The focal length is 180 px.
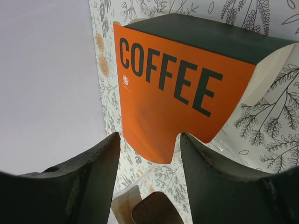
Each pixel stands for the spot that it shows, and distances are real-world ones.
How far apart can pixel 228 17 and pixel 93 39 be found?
25.5cm

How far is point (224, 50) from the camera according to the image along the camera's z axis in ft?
0.289

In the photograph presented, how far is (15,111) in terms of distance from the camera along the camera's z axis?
11.92 inches

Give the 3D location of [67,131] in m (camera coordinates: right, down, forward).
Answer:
(-0.180, 0.037, 0.388)

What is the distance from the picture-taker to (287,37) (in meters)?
0.108

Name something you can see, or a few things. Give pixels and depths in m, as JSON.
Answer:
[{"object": "orange COFFEE box", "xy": [172, 93], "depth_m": 0.119}]

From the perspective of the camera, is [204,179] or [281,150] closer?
[204,179]

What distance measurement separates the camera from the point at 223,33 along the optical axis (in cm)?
11.0

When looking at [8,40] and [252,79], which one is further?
[8,40]

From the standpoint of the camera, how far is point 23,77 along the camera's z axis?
0.284m

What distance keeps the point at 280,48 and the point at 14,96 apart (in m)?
0.347

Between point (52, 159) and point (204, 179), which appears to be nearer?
point (204, 179)

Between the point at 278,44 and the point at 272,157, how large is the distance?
0.088 meters

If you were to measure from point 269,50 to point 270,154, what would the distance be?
91 mm

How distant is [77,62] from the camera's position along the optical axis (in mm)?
326

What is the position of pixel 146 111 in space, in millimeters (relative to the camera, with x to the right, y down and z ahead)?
(-4, -2, 153)

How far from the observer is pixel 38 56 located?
282 millimetres

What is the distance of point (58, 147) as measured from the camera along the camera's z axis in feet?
1.297
